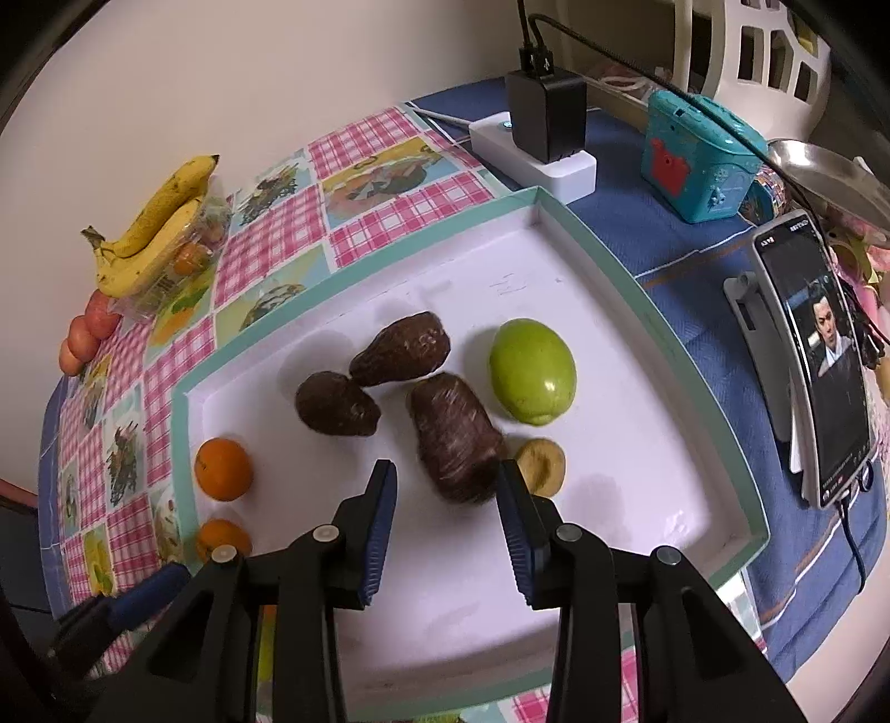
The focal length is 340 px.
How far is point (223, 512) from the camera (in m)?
0.18
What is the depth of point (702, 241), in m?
0.17
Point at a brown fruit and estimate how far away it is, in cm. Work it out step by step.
Position in the image: (459, 442)
Endpoints: (422, 380), (489, 497)
Size in pixels = √((489 - 422)² + (497 - 380)²) = 135 px
True size ≈ 5.2 cm
Depth = focal length · true size / size in pixels = 340 · 5.2 / 135 = 13.1 cm
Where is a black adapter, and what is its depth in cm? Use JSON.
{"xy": [548, 106], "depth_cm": 14.6}
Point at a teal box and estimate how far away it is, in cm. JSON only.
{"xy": [693, 162], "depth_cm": 14.0}
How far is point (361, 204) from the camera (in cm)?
23.9
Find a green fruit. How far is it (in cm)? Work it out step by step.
Position in the image: (529, 362)
Endpoints: (532, 320), (532, 424)
Size in pixels = 424 - 320 = 104 px
True size ≈ 4.4 cm
Depth = focal length · true size / size in pixels = 340 · 4.4 / 104 = 14.4 cm
